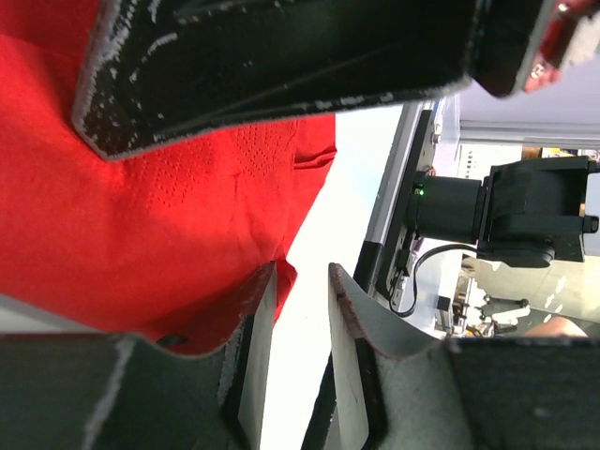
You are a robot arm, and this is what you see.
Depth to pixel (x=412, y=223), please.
around 35.1 cm
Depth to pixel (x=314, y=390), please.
around 23.7 cm
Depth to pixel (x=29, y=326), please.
around 8.0 cm
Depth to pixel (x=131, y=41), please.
around 6.8 cm
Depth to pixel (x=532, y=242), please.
around 29.6 cm
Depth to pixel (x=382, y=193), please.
around 33.2 cm
